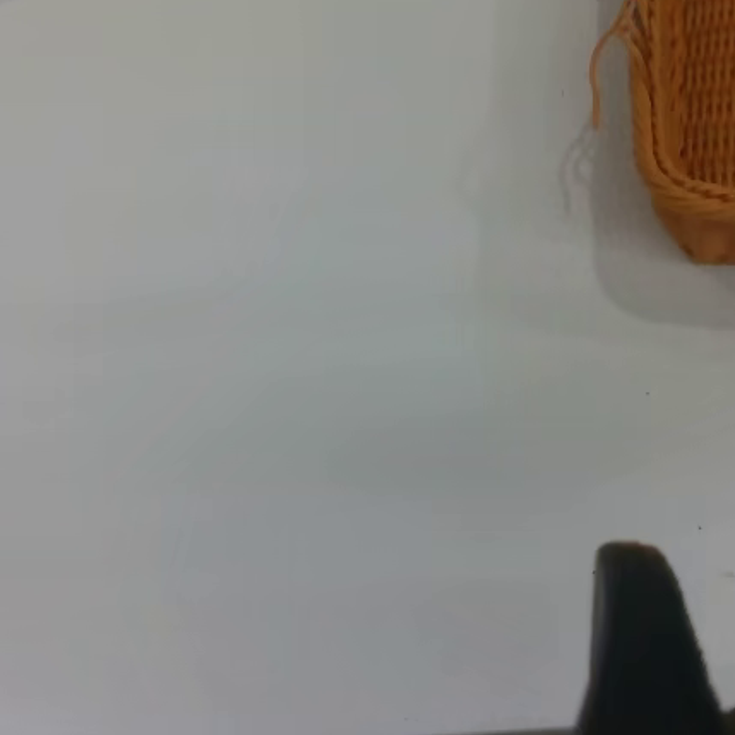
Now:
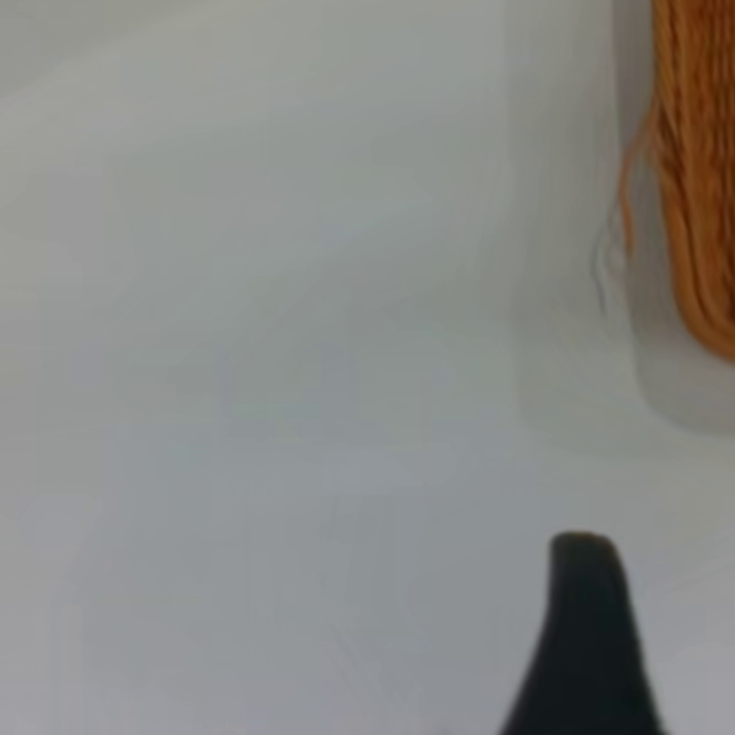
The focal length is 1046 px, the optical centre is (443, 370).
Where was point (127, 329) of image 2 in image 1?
[112, 197]
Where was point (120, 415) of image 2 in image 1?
[96, 271]
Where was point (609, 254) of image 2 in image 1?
[577, 161]
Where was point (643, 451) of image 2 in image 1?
[597, 330]
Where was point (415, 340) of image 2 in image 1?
[388, 223]
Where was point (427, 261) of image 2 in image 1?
[405, 156]
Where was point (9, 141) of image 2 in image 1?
[19, 32]
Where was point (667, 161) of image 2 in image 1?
[635, 46]
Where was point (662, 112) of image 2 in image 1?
[633, 7]
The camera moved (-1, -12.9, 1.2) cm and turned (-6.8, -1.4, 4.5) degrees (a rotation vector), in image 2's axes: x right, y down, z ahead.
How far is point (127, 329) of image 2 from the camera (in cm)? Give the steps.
Same point in image 1: (112, 197)
Lens distortion: small
Without the rotation = (112, 197) rotated by (6.8, 1.4, -4.5) degrees = (114, 95)
Shift in y = 95 − 329 = -234 px
Pixels from centre = 95 − 370 = -275 px
Depth = (focal length × move down − pixels from centre × move ahead) ÷ shift = (1046 × (-12.9) − (-275) × 1.2) ÷ (-234) = (-13493.4 − (-330)) ÷ (-234) = -13163.4 ÷ (-234) = 56.3 cm
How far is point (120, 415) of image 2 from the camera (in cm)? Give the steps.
Same point in image 1: (96, 271)
Lens distortion: small
Without the rotation = (96, 271) rotated by (6.8, 1.4, -4.5) degrees = (107, 172)
Shift in y = 172 − 415 = -243 px
Pixels from centre = 172 − 370 = -198 px
Depth = (focal length × move down − pixels from centre × move ahead) ÷ shift = (1046 × (-12.9) − (-198) × 1.2) ÷ (-243) = (-13493.4 − (-237.6)) ÷ (-243) = -13255.8 ÷ (-243) = 54.6 cm
